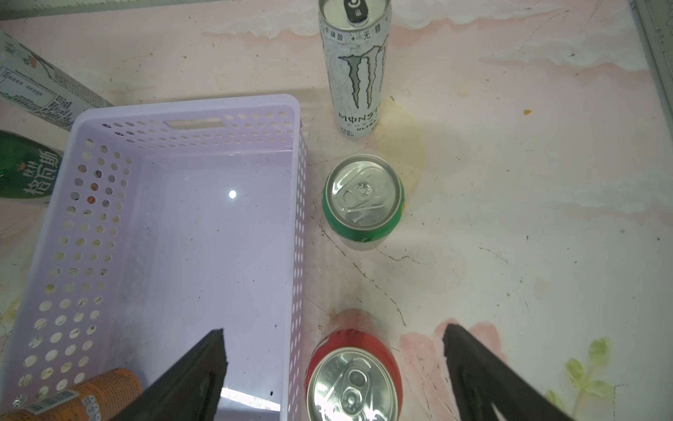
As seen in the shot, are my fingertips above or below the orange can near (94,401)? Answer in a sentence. The fingertips appear above the orange can near (94,401) in the shot.
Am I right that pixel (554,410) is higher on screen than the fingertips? No.
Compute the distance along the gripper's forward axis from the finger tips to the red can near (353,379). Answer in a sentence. Ignoring sideways offset, the red can near (353,379) is ahead of the fingertips along the gripper's axis by 0.9 inches.
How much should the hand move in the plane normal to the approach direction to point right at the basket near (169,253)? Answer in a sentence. In the tool frame, pointing the fingers straight at the basket near (169,253) calls for a shift of 8.2 inches left and 3.7 inches down.
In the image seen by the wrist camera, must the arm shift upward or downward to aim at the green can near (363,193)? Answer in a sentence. In the camera picture, the vertical way to aim at the green can near (363,193) is up.
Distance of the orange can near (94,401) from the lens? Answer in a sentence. Judging by eye, the orange can near (94,401) is 8.5 inches from the camera.
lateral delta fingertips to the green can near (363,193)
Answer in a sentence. Lining my fingers up with the green can near (363,193) takes a sideways move of 0.8 inches right.
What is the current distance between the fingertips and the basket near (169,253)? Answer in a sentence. Right now, the basket is 11.4 inches from the gripper tips.
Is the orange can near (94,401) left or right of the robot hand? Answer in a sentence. The orange can near (94,401) is positioned to the gripper's left.
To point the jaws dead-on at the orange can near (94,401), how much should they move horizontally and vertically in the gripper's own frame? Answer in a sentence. Aligning the claw with the orange can near (94,401) in gripper coordinates takes 8.7 inches left and 6.2 inches down.
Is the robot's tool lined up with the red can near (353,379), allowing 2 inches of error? No.
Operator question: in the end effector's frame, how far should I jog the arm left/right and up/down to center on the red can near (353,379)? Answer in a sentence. To line the gripper up with the red can near (353,379) in its own frame, it should move 0.5 inches right and 2.6 inches down.
